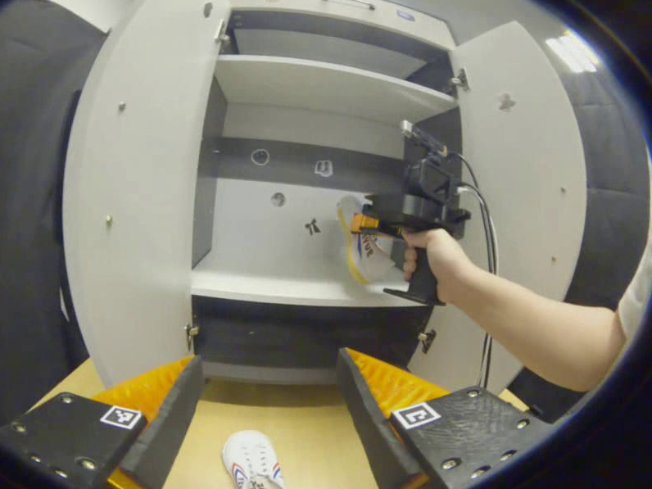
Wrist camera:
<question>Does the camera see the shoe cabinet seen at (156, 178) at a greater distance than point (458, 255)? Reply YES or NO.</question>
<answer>NO</answer>
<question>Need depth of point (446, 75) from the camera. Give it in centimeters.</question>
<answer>46 cm</answer>
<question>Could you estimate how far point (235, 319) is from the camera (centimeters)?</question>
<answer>67 cm</answer>
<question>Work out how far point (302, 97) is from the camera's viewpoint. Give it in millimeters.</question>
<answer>557 mm</answer>
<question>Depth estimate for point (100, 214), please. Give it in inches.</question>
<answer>6 in</answer>
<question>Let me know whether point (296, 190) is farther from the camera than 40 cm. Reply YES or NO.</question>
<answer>YES</answer>
